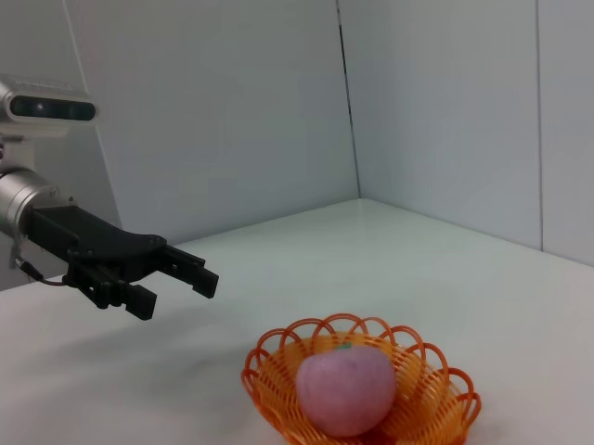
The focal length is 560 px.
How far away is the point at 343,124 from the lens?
101.8 centimetres

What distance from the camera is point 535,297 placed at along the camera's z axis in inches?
22.90

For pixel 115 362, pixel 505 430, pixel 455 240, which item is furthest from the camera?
pixel 455 240

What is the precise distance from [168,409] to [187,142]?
1.698 feet

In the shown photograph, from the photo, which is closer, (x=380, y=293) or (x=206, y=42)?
(x=380, y=293)

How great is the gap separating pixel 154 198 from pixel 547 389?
65.0cm

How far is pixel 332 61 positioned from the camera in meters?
0.984

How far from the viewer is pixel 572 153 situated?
609mm

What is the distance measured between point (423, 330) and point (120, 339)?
32.9cm

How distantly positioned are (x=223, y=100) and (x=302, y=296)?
402 millimetres

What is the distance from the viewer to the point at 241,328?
0.606 meters

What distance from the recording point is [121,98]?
852mm

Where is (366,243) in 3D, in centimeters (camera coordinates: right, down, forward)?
(9.1, 2.8, 81.6)

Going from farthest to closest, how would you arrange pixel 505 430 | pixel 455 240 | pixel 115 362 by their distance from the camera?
pixel 455 240
pixel 115 362
pixel 505 430

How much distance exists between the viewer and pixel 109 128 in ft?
2.800

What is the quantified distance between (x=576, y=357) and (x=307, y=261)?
38.3 centimetres

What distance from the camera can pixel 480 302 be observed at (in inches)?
23.11

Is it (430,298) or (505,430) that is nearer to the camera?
(505,430)

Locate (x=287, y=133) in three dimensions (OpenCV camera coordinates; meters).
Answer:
(-0.028, -0.158, 0.977)

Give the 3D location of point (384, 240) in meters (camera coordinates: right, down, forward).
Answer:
(0.118, 0.024, 0.818)

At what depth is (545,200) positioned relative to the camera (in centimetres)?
65.9

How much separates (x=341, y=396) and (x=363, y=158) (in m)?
0.689

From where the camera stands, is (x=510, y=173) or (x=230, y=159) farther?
(x=230, y=159)
